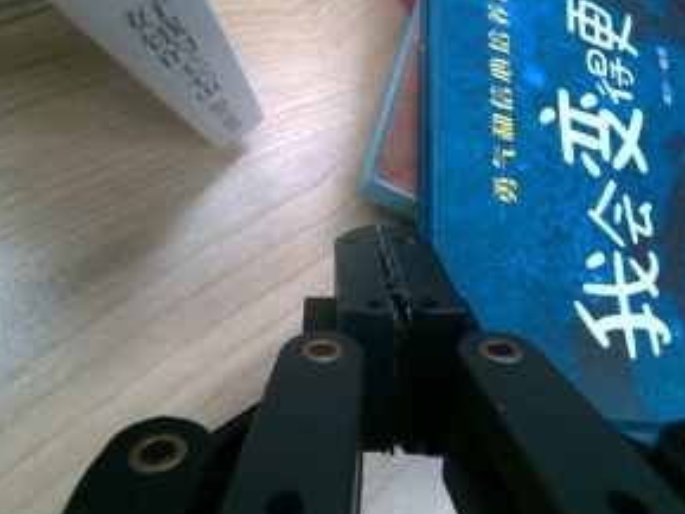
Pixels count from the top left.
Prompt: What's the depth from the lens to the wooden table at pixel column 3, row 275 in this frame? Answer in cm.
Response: About 11.3 centimetres

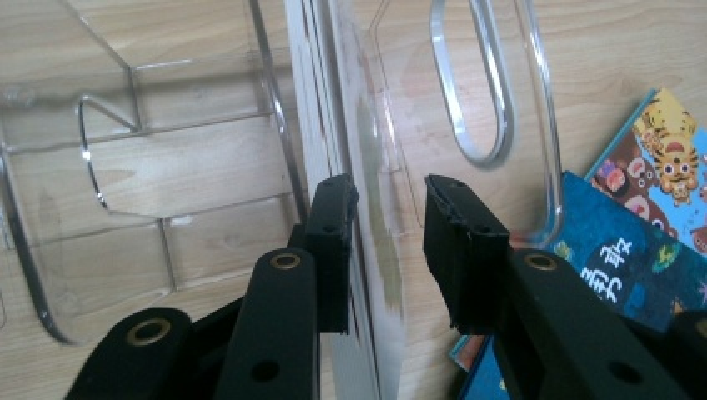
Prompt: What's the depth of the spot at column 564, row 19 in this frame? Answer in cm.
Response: About 29.1 centimetres

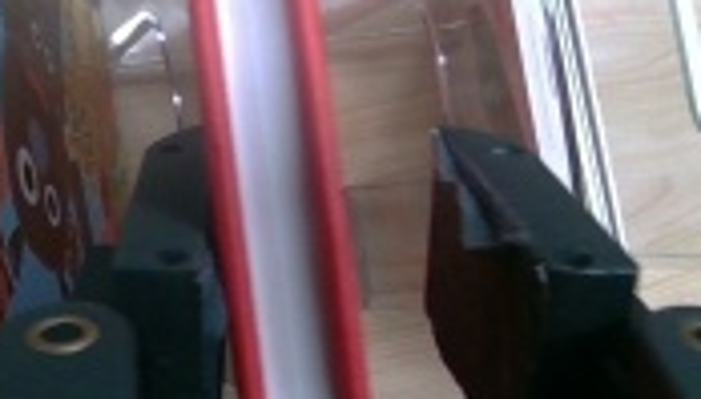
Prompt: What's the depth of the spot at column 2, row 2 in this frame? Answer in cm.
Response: About 16.9 centimetres

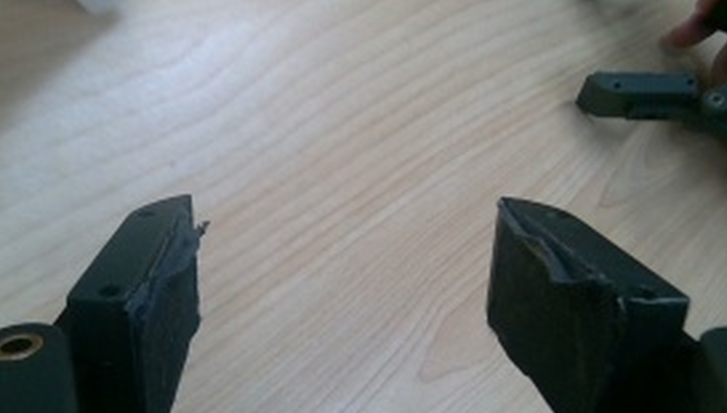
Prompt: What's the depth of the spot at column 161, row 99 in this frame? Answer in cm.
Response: About 16.3 centimetres

